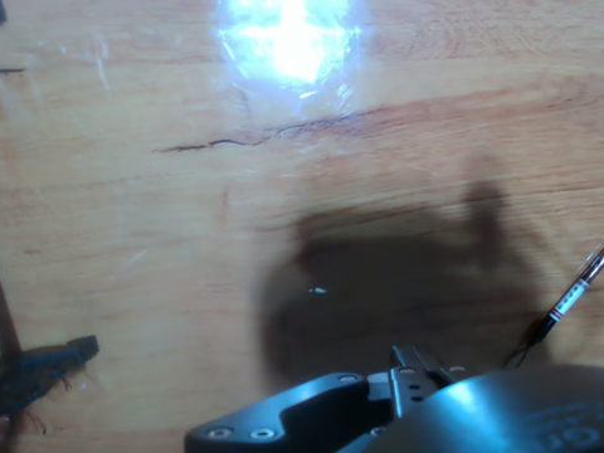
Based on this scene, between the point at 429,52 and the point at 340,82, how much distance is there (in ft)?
0.213

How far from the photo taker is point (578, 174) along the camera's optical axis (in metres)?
0.410

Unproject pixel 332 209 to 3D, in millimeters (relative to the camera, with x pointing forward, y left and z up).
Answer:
(415, -23, 12)

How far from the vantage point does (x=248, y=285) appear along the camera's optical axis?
1.398 feet

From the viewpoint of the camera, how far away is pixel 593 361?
43.8 cm

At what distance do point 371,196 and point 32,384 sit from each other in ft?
0.855

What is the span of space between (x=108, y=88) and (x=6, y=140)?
0.266 ft

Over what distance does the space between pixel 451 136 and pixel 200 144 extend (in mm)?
179

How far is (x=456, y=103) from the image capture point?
0.400 meters

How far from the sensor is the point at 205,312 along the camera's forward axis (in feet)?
1.413

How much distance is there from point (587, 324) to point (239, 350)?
0.875 ft

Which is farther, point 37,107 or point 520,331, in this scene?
point 520,331

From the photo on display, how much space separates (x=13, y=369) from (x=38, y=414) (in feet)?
0.213

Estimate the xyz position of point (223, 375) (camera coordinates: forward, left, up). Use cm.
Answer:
(44.1, 6.1, -11.5)

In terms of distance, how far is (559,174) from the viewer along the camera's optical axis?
1.345 feet

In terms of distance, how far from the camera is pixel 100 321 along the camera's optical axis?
1.418ft

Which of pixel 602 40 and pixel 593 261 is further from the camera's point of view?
pixel 593 261

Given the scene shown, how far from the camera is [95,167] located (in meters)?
0.410

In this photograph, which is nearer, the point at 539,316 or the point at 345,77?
the point at 345,77

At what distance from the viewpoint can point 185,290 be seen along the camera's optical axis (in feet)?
1.401

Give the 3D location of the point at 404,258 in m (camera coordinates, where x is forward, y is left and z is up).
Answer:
(0.422, -0.077, -0.024)
